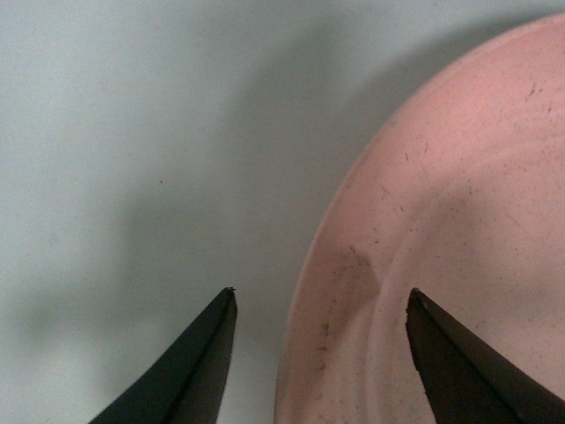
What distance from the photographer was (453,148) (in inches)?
4.36

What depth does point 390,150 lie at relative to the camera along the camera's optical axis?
0.323 feet

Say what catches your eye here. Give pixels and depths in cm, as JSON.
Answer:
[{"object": "pink plate", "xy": [467, 203], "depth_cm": 11.7}, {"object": "table", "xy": [132, 230], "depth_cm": 11.3}]

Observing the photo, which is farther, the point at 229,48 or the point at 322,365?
the point at 229,48

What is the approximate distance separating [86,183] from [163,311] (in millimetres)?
48

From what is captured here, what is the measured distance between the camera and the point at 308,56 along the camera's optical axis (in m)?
0.124

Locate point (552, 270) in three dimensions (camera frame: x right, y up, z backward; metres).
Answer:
(0.093, -0.018, -0.120)

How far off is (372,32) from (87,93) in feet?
0.331

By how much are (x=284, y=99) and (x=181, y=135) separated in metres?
0.037

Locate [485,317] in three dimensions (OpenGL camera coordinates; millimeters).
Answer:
(68, -34, -117)

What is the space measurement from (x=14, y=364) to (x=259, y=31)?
0.436ft

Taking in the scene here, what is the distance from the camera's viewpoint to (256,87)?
121mm

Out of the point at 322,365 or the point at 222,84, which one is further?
the point at 222,84

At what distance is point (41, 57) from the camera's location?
0.372 ft

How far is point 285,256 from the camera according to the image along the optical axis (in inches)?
4.64

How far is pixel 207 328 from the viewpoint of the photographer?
80 mm

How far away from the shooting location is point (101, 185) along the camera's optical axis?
11.3 centimetres
